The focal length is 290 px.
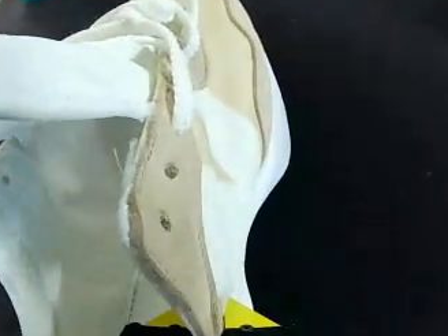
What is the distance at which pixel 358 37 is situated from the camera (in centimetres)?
22.2

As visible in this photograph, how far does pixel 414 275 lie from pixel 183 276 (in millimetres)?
173

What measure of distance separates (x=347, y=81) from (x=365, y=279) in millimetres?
152

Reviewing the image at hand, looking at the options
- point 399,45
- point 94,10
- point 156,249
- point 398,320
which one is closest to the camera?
point 156,249

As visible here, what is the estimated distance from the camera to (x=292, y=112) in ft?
0.70

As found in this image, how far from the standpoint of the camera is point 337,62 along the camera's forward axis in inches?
8.62

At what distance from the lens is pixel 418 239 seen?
0.17 m

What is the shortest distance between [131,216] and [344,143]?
0.17 meters

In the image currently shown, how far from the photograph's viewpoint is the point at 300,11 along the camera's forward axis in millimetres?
243

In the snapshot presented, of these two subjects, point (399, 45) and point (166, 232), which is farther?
point (399, 45)

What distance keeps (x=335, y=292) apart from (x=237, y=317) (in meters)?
0.11

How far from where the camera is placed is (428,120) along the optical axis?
7.40 inches

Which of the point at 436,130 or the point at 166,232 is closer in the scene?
the point at 166,232

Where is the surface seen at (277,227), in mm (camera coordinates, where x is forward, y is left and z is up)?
(192, -37, -40)

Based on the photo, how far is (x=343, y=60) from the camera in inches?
8.59

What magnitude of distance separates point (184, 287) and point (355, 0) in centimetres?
29.8

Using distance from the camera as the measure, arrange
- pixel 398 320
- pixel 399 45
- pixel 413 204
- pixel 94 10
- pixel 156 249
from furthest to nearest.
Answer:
pixel 94 10 > pixel 399 45 > pixel 413 204 > pixel 398 320 > pixel 156 249

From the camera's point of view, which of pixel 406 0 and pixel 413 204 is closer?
pixel 413 204

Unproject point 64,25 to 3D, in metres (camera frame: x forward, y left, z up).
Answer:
(0.329, 0.222, 0.209)

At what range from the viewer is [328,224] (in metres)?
0.18

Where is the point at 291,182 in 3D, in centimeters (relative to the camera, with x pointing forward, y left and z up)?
(20.0, -4.8, -1.0)

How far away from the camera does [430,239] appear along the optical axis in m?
0.16

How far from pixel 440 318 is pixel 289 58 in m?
0.24
